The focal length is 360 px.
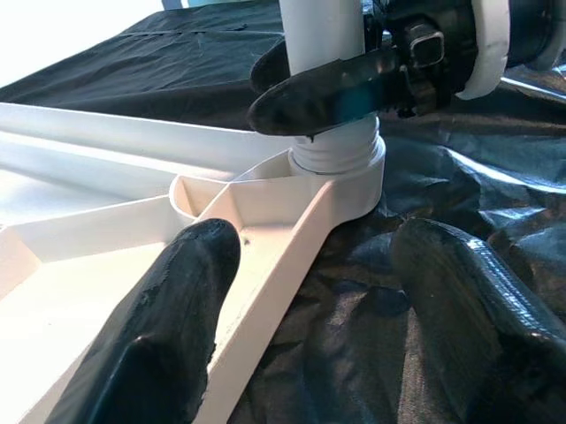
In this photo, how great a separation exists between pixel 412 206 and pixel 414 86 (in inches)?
2.89

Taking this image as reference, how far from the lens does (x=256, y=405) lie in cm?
13.4

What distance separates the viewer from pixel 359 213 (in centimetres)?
19.7

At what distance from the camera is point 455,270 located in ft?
0.234

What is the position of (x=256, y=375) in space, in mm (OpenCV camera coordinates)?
(-12, 66, 143)

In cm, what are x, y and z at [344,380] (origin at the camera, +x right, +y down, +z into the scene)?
(2.2, 6.4, 13.6)

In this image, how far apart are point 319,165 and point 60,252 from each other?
0.538ft

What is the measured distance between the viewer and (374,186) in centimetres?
19.2

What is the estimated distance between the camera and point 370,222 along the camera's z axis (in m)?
0.197

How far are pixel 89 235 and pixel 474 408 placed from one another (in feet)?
0.677

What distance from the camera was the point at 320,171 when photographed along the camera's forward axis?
0.182 m

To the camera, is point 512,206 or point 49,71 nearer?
point 512,206

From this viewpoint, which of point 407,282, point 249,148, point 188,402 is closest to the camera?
point 188,402

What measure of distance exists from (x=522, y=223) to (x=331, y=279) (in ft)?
0.315

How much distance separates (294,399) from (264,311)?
3.4 centimetres

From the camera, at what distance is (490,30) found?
5.17 inches

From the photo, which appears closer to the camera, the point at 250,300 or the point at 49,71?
the point at 250,300

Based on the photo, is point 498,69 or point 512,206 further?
point 512,206

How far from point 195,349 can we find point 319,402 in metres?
0.082

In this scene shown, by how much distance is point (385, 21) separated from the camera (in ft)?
0.468

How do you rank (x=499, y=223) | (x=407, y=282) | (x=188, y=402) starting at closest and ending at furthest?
(x=188, y=402) → (x=407, y=282) → (x=499, y=223)

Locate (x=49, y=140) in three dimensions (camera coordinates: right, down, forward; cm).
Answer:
(-20.4, -6.1, 30.7)

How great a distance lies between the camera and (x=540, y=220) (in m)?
0.172
